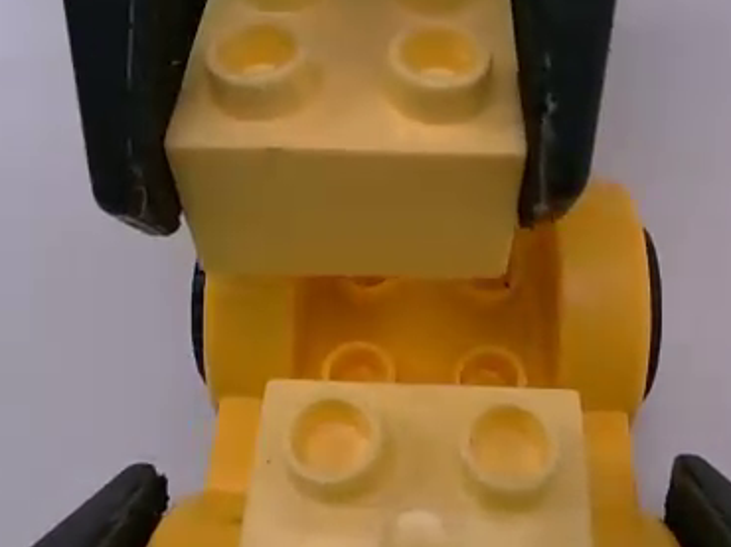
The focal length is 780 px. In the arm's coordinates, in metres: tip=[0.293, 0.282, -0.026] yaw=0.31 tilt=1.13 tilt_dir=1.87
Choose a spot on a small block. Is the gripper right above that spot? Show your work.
Small block: at (413, 544)
Spot straight below the gripper: (417, 508)
Error right in the picture ≈ -0.001 m
Error up in the picture ≈ -0.012 m
Picture right, in the arm's axes = (cos(yaw), sin(yaw)) = (cos(0.31), sin(0.31)) = (0.952, 0.305)
Picture up, in the arm's axes = (-sin(yaw), cos(yaw)) = (-0.305, 0.952)
Move = error right × picture right + error up × picture up = -0.001 × (0.952, 0.305) + (-0.012) × (-0.305, 0.952) = (0.003, -0.012) m
Target = tip + move = (0.293, 0.282) + (0.003, -0.012) = (0.296, 0.270) m
Length of the move = √(0.003² + (-0.012)²) = 0.012 m
Lined up (within 0.02 m)? 0.012 < 0.02, so yes
